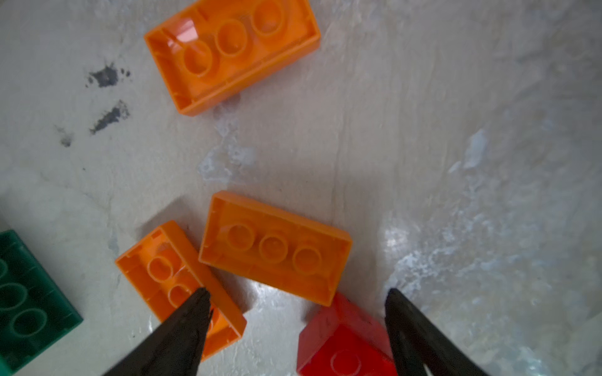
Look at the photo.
wondering how long the orange brick seen at x=274, y=247 is
A: 93 mm
B: 29 mm
C: 63 mm
D: 42 mm
C

The orange brick seen at x=274, y=247 — how wide is it in reality?
A: 18 mm
B: 10 mm
C: 33 mm
D: 6 mm
C

